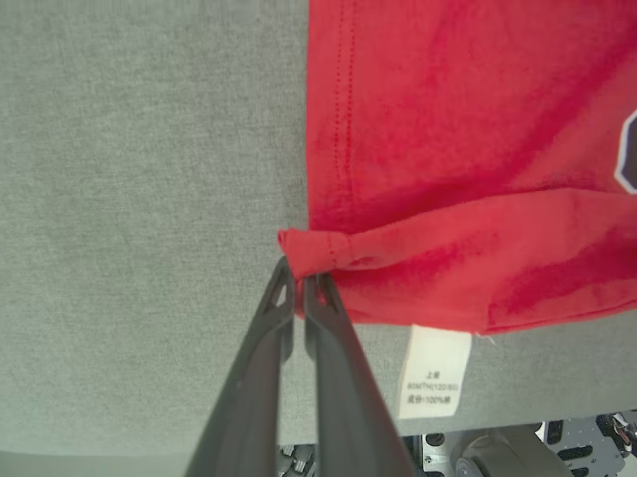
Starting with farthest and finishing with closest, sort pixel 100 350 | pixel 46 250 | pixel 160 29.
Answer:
pixel 100 350 > pixel 46 250 > pixel 160 29

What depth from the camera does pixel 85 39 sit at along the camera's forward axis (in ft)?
0.368

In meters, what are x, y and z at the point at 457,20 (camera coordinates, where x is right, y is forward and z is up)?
(0.049, 0.113, 0.077)

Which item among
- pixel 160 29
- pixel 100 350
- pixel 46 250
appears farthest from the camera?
pixel 100 350

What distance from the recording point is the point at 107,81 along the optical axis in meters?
0.117

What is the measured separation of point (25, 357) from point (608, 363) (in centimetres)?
30.4

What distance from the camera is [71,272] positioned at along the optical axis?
0.143m

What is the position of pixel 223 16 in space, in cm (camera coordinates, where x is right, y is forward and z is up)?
(-3.4, 11.1, 8.0)

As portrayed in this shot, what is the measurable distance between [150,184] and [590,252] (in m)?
0.182

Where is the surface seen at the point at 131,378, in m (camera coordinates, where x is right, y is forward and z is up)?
(-0.101, 0.168, -0.076)

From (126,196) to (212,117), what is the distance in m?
0.050

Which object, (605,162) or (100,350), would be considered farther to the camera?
(100,350)

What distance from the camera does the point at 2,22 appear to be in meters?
0.111

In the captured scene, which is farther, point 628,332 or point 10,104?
point 628,332

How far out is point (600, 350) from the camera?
0.533 ft

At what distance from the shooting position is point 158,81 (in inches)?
4.59

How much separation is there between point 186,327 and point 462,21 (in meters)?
0.172

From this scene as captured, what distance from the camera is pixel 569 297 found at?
0.451 ft

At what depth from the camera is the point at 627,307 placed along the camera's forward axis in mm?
142

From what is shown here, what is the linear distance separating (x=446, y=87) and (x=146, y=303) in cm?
15.8

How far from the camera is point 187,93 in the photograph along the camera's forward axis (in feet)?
0.387

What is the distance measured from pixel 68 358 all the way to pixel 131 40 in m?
0.161

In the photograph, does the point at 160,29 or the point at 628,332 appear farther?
the point at 628,332
